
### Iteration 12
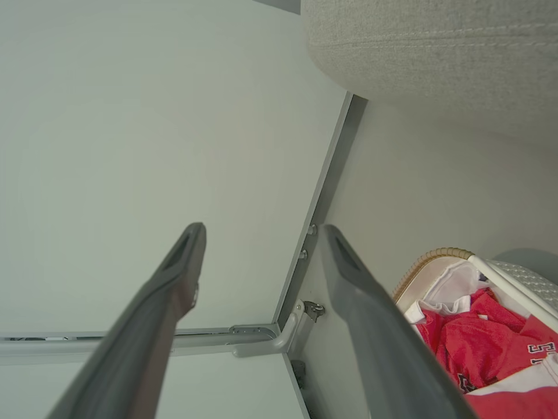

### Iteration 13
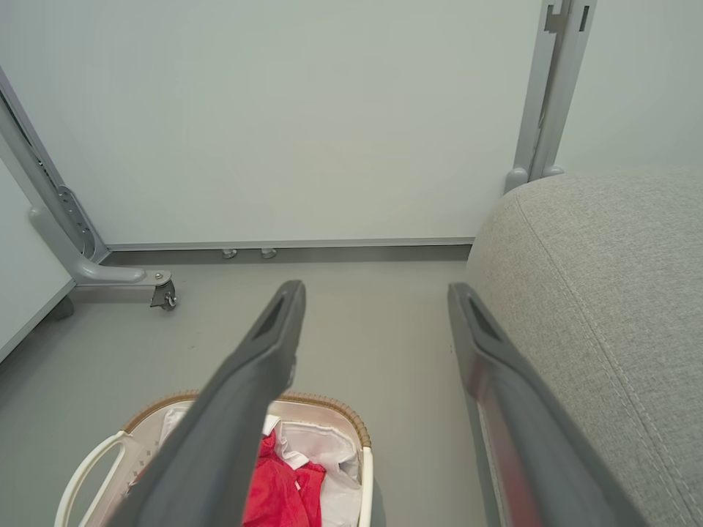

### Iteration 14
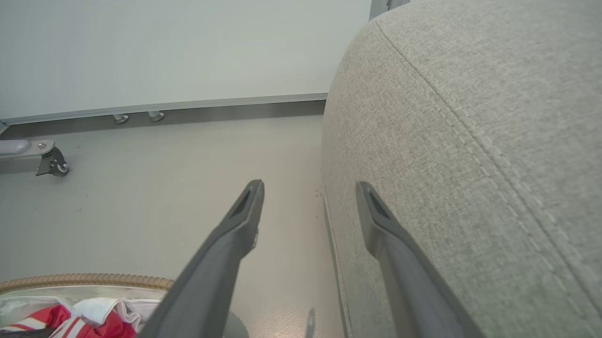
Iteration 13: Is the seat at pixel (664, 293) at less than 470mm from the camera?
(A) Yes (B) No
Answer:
A
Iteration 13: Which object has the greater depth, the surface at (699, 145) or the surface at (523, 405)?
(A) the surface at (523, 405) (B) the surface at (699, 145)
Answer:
B
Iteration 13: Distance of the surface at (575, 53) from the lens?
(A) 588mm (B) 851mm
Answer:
A
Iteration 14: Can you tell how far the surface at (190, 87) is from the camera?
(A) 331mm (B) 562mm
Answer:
B
